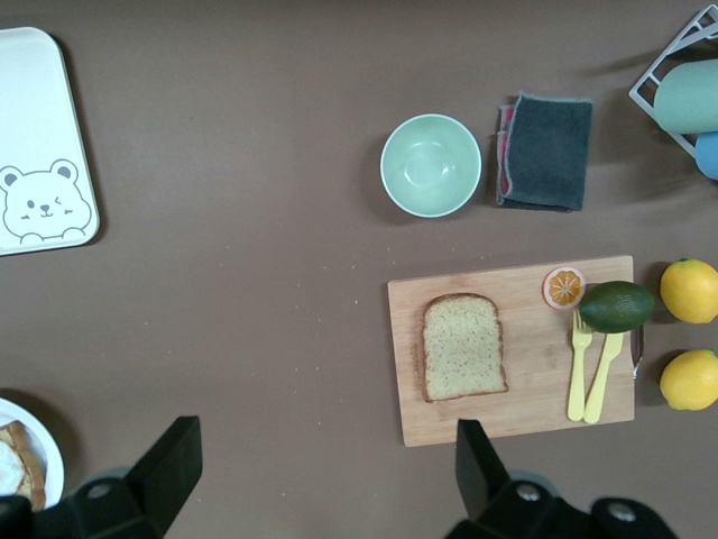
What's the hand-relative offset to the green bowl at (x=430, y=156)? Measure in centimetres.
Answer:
Estimate: 10cm to the right, 16cm up and 41cm forward.
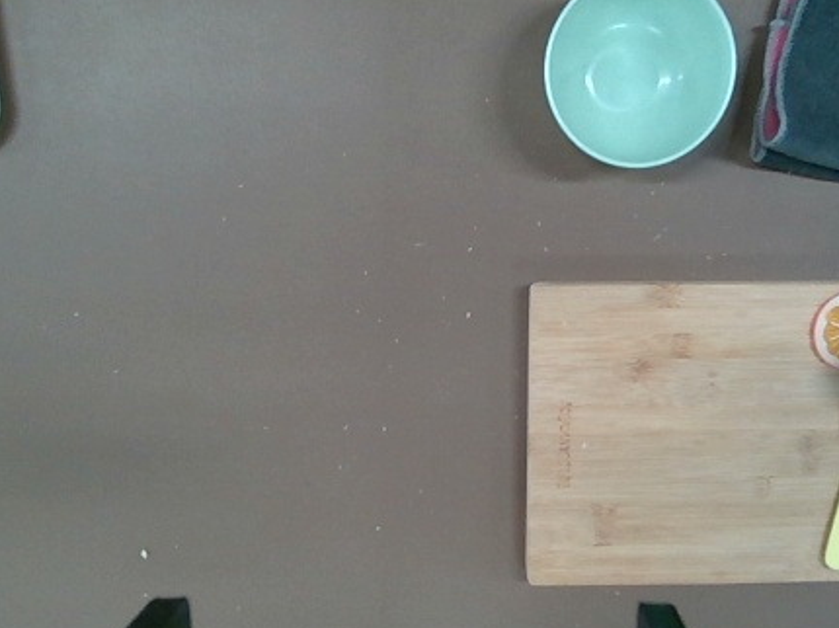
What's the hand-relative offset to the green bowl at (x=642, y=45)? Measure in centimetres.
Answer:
Estimate: 13cm to the right, 22cm up and 36cm forward.
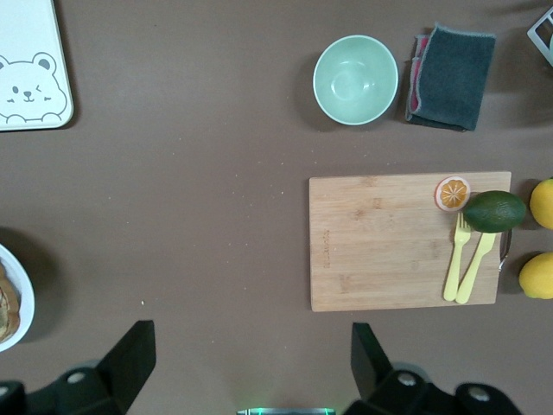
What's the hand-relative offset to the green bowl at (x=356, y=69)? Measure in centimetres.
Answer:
Estimate: 13cm to the right, 23cm up and 36cm forward.
